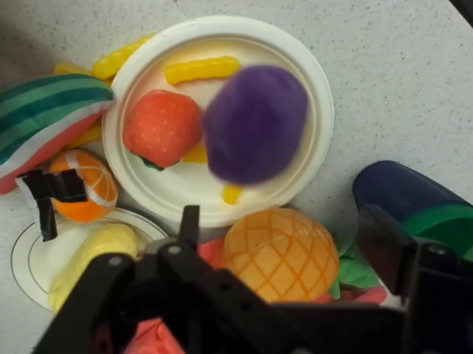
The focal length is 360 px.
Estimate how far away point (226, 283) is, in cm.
9.6
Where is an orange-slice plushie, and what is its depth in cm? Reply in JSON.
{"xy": [101, 184], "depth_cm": 26.4}
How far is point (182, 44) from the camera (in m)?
0.238
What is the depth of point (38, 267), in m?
0.341
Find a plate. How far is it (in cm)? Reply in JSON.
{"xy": [187, 191], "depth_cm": 31.6}
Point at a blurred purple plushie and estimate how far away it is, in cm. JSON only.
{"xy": [255, 125], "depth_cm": 24.9}
